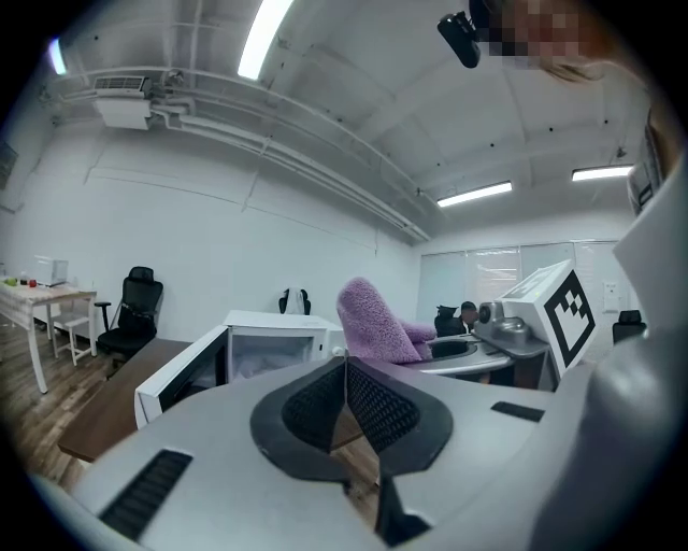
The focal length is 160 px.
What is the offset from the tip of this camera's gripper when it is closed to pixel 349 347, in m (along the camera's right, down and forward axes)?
(-0.002, 0.004, 0.019)

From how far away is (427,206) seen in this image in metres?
3.487

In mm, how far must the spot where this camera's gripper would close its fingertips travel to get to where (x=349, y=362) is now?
10

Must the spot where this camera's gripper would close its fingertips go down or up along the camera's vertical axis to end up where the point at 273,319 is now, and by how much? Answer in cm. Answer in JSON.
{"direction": "down", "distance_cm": 11.5}

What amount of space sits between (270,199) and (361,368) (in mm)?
2581

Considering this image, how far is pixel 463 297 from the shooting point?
294.9 cm

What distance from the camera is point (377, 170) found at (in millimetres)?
2529

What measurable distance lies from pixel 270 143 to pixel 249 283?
1768 millimetres

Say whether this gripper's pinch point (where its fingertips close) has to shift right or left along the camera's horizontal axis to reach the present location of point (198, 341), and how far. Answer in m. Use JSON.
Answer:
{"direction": "left", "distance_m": 0.311}

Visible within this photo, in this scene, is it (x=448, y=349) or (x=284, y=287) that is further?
(x=284, y=287)

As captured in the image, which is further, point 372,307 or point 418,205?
point 418,205

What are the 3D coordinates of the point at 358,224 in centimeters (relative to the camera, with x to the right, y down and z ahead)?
(29.4, -103.0, 304.4)

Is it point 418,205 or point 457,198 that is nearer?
point 457,198

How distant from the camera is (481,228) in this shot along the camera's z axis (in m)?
2.789

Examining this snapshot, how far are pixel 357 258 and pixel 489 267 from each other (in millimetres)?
2711

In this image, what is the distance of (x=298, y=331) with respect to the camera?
1.774 ft

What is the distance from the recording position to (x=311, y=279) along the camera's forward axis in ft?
8.022

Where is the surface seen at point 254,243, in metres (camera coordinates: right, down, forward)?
(-1.188, -0.452, 1.988)

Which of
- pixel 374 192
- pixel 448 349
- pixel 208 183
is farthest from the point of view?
pixel 374 192

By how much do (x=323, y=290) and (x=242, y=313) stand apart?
1943 millimetres

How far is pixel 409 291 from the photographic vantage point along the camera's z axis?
12.837ft

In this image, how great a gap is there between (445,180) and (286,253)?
10.644 ft

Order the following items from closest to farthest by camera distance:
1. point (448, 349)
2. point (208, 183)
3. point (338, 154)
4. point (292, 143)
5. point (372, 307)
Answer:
point (372, 307)
point (448, 349)
point (208, 183)
point (292, 143)
point (338, 154)

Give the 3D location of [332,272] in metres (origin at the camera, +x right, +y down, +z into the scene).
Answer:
(-0.175, -0.078, 2.671)

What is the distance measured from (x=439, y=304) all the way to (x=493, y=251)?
1623 millimetres

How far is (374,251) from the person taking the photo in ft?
10.693

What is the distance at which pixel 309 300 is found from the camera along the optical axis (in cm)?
238.6
